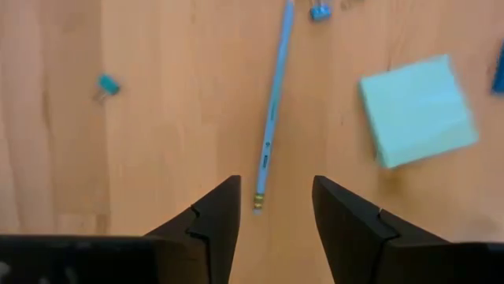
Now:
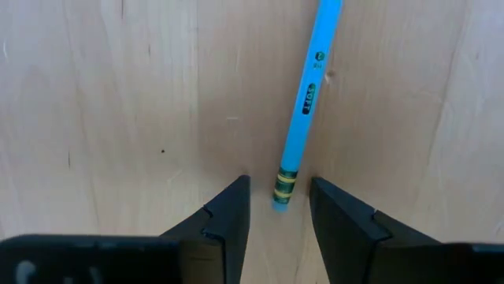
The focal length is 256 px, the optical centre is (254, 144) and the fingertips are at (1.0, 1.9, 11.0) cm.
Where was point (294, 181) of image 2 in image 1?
[262, 198]
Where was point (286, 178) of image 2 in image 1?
[258, 196]
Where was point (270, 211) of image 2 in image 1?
[251, 215]
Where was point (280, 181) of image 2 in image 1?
[255, 198]
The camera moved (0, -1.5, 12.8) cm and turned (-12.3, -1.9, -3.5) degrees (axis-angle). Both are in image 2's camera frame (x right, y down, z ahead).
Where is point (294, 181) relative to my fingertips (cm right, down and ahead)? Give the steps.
Match in image 1: (262, 198)
Lens distortion: small
Corrected for the turn = (262, 198) rotated by (12.3, 1.9, 3.5) degrees = (269, 143)
Shift in y = 143 - 181 = -38 px
Pixels from centre = 143 - 144 = -1 px
Depth = (focal length × move down - pixels from centre × move ahead) / shift = (256 × (-1.5) - (-1) × 12.8) / (-38) = (-384 - (-12.8)) / (-38) = -371.2 / (-38) = 9.8 cm
Right of the camera = (x - centre x) × depth / focal length = (294 - 254) × 9.8 / 256 = 1.5 cm
Down from the camera = (y - centre y) × depth / focal length = (181 - 144) × 9.8 / 256 = 1.4 cm
From the fingertips = (right, down, depth) - fingertips = (1.5, 1.4, 9.8) - (1.0, 1.9, 11.0) = (0.5, -0.5, -1.2) cm
Between the fingers? yes
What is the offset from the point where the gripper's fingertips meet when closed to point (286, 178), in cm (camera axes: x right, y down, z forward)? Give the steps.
Match in image 1: (258, 196)
Lens distortion: small
Corrected for the turn = (258, 196) rotated by (12.3, 1.9, 3.5) degrees = (265, 141)
Shift in y = 141 - 178 = -37 px
Pixels from centre = 141 - 144 = -3 px
Depth = (focal length × move down - pixels from centre × move ahead) / shift = (256 × (-1.5) - (-3) × 12.8) / (-37) = (-384 - (-38.4)) / (-37) = -345.6 / (-37) = 9.3 cm
Right of the camera = (x - centre x) × depth / focal length = (286 - 254) × 9.3 / 256 = 1.2 cm
Down from the camera = (y - centre y) × depth / focal length = (178 - 144) × 9.3 / 256 = 1.2 cm
From the fingertips = (right, down, depth) - fingertips = (1.2, 1.2, 9.3) - (1.0, 1.9, 11.0) = (0.2, -0.7, -1.7) cm
Between the fingers? maybe
